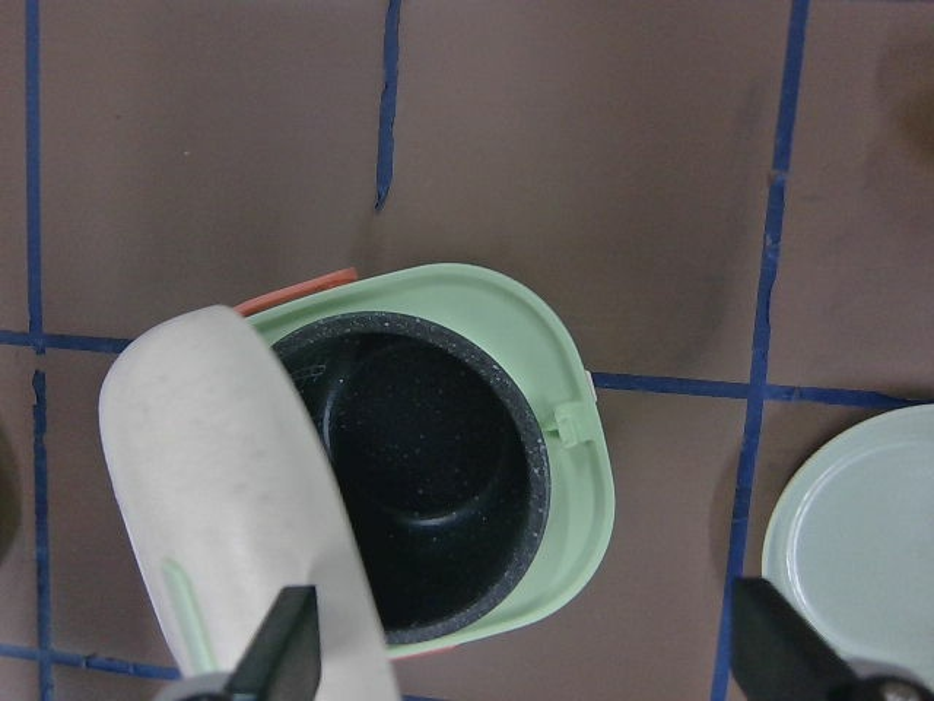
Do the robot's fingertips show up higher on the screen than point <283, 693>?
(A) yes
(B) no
(A) yes
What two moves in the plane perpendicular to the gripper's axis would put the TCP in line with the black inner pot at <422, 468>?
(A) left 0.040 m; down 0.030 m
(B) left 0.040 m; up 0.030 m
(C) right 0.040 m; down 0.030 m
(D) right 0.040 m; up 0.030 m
(A) left 0.040 m; down 0.030 m
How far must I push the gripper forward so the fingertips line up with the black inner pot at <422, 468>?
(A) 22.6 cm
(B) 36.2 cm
(A) 22.6 cm
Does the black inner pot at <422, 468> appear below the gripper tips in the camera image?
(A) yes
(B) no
(B) no
